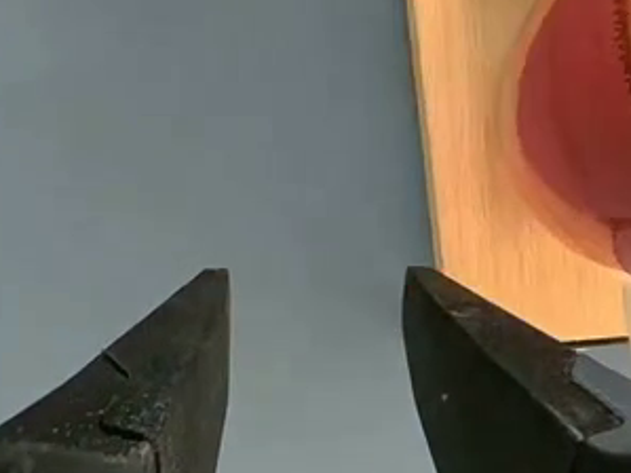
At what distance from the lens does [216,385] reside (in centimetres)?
8.6

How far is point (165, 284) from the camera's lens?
225 mm

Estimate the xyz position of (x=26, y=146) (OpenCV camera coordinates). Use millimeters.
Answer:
(-100, -31, 227)

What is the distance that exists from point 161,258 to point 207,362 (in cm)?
15.3

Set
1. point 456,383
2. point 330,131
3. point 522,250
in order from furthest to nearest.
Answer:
point 330,131 > point 522,250 > point 456,383

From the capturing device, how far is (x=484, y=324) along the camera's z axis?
8.6 centimetres

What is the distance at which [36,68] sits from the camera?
0.227m

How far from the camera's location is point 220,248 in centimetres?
22.5

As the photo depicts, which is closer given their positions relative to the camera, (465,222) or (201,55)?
(465,222)

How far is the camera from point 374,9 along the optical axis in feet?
0.739

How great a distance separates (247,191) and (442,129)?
7.1 cm

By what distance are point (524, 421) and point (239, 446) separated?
0.551 ft

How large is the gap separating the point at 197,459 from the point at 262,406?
151 millimetres

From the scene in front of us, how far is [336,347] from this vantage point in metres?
0.224

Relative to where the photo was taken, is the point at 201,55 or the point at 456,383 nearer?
the point at 456,383

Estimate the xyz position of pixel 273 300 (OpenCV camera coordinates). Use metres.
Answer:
(-0.014, 0.021, 0.225)

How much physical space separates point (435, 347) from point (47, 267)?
0.170m

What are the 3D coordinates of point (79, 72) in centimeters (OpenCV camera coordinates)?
(-8.2, -5.7, 22.7)

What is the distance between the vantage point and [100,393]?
6.5 centimetres

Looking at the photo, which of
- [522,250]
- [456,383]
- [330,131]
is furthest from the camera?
[330,131]

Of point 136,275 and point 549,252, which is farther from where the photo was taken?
point 136,275

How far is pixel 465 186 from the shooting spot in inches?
7.20

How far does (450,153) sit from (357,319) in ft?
0.223
